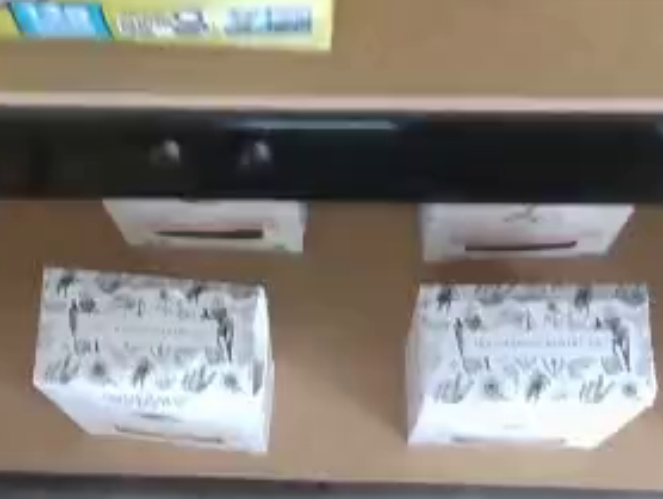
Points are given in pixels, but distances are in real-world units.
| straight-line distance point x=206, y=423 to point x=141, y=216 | 14.9cm |
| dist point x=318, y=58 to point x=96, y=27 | 4.7cm |
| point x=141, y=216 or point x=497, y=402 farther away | Point x=141, y=216 |
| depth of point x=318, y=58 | 30.9cm |
